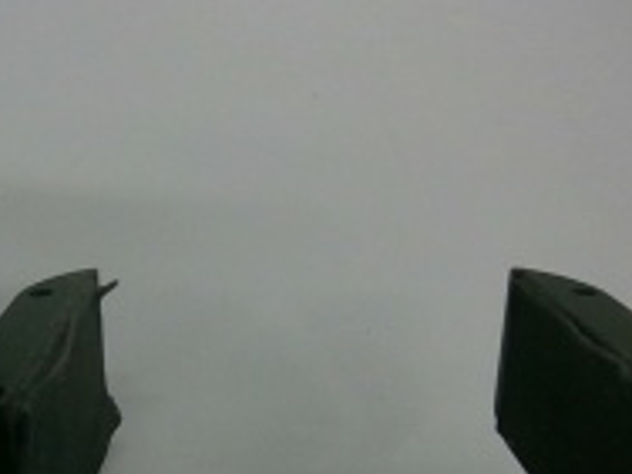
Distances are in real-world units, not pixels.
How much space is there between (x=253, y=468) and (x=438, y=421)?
39 mm

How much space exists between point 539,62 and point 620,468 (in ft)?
0.629

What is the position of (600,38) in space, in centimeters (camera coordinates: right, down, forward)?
(10.2, -7.1, 27.8)

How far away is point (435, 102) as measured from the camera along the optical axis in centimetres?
20.2

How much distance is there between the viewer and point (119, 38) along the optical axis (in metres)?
0.162

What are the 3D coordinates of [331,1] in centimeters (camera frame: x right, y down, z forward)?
(0.4, -6.7, 21.1)

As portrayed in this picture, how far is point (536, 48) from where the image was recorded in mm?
250

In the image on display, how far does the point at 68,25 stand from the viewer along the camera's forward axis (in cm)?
15.7

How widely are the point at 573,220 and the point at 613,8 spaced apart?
0.148m

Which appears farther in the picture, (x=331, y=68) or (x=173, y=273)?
(x=331, y=68)

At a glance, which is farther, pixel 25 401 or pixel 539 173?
pixel 539 173

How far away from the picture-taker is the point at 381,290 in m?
0.149

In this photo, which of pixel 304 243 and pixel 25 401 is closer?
pixel 25 401

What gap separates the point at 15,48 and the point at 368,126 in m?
0.083

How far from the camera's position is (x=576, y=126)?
0.229 m

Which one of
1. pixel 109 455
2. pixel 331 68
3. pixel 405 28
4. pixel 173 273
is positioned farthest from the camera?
pixel 405 28

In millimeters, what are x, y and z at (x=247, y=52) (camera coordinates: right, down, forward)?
(-17, -45, 180)

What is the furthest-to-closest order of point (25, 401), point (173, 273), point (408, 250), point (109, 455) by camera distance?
point (408, 250)
point (173, 273)
point (109, 455)
point (25, 401)

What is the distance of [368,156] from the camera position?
0.175m

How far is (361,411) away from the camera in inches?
5.04

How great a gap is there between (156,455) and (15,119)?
0.070 metres

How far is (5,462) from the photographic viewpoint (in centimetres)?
6.2

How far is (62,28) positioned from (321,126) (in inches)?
2.44
